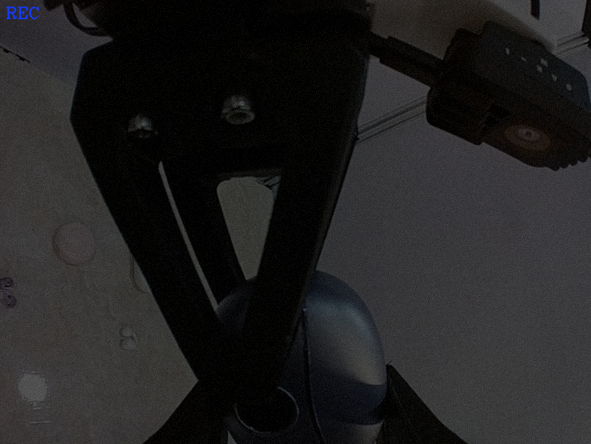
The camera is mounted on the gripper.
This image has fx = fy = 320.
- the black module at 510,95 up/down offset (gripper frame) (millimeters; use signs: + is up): 89
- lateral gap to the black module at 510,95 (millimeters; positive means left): -51
